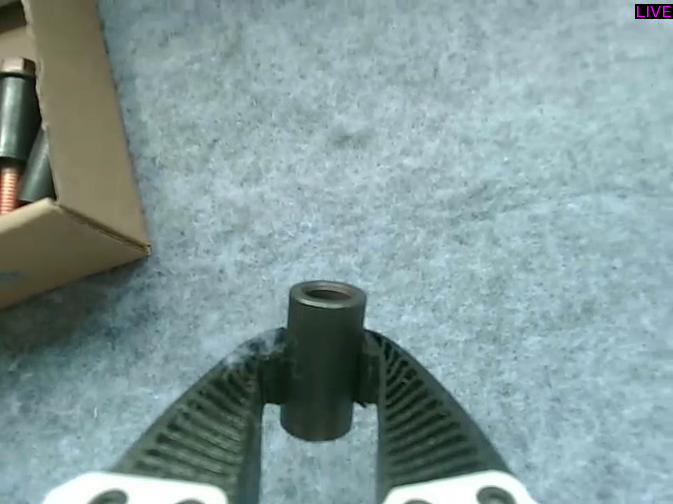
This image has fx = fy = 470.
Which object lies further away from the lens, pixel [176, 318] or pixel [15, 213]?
Pixel [176, 318].
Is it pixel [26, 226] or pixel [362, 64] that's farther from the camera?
Pixel [362, 64].
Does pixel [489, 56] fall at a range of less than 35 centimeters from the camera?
Yes.
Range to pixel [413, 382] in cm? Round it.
10 centimeters.
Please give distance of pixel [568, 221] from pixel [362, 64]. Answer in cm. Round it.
10 centimeters.
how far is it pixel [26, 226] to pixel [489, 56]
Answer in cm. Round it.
17 centimeters.
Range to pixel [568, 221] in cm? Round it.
16 centimeters.
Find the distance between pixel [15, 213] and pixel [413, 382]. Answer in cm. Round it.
12 centimeters.
